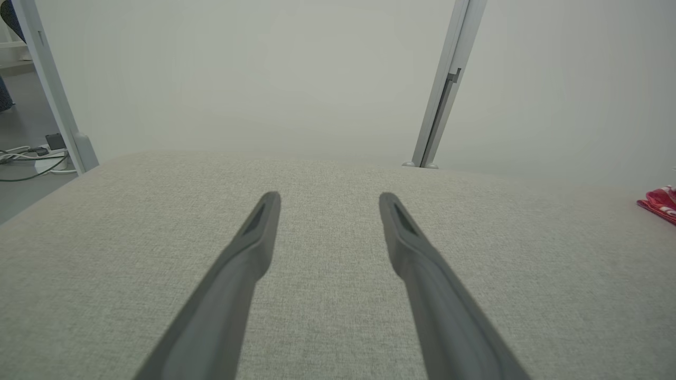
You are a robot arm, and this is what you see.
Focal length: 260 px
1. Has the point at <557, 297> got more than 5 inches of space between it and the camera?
yep
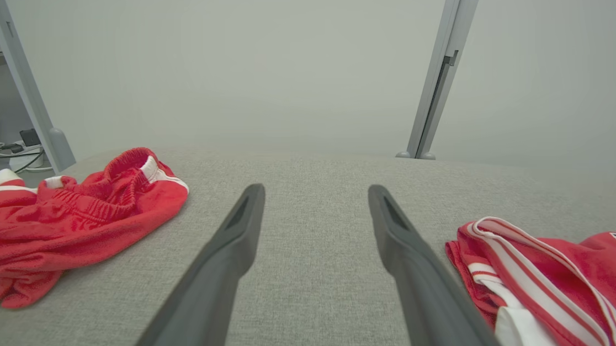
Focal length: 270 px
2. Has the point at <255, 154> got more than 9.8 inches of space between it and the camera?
yep
